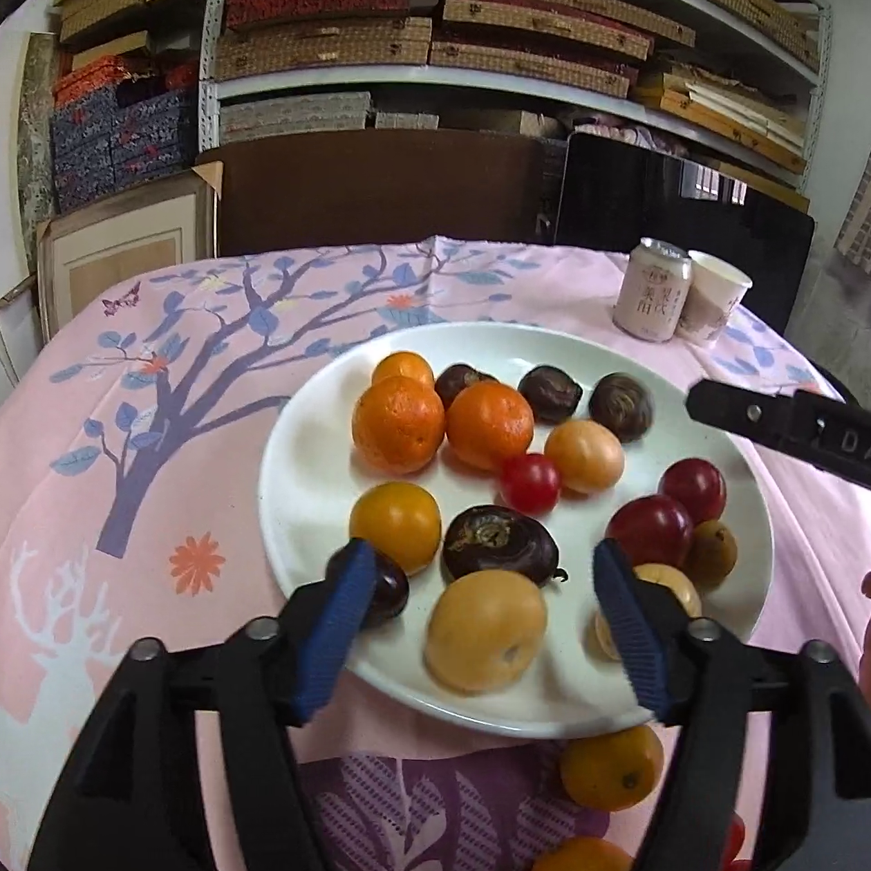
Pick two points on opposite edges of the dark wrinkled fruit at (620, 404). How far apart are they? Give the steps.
Physical size ≈ 4.2 cm
Edges: (596, 385), (649, 427)
Size in pixels = √((649 − 596)² + (427 − 385)²) = 68 px
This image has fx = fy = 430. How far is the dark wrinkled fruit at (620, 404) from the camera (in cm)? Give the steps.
Distance from the camera = focal length × physical size / size in pixels = 430 × 4.2 / 68 = 26.6 cm
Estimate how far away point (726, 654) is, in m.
0.07
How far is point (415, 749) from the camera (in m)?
0.12
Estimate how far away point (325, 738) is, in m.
0.12
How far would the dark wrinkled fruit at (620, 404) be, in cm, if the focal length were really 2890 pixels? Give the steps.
Distance from the camera = focal length × physical size / size in pixels = 2890 × 4.2 / 68 = 178.5 cm
